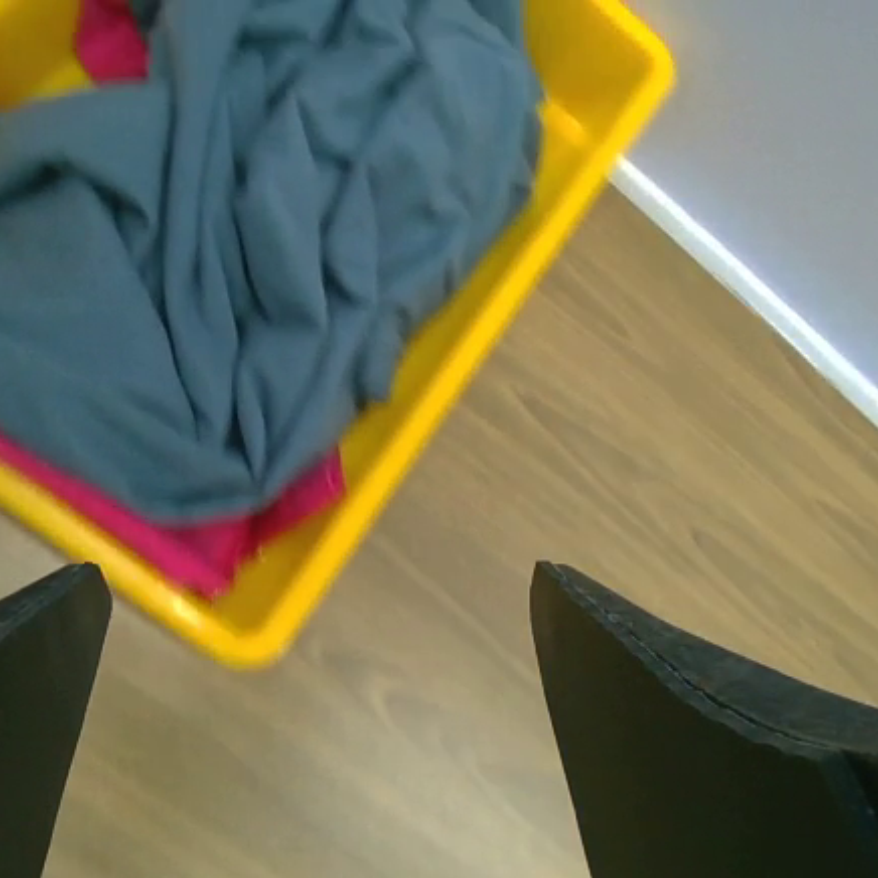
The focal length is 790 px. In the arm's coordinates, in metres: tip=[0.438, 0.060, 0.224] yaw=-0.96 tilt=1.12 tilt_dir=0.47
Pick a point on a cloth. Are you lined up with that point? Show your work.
Cloth: pixel (184, 266)
Spot straight below the gripper: (213, 621)
Error right in the picture ≈ -0.017 m
Error up in the picture ≈ 0.136 m
Picture right, in the arm's axes = (cos(yaw), sin(yaw)) = (cos(-0.96), sin(-0.96)) = (0.574, -0.819)
Picture up, in the arm's axes = (-sin(yaw), cos(yaw)) = (0.819, 0.574)
Move = error right × picture right + error up × picture up = -0.017 × (0.574, -0.819) + 0.136 × (0.819, 0.574) = (0.102, 0.092) m
Goal = tip + move = (0.438, 0.060) + (0.102, 0.092) = (0.540, 0.152) m
Distance to move = √(0.102² + 0.092²) = 0.137 m
Lined up (within 0.02 m)? 0.137 ≥ 0.02, so no
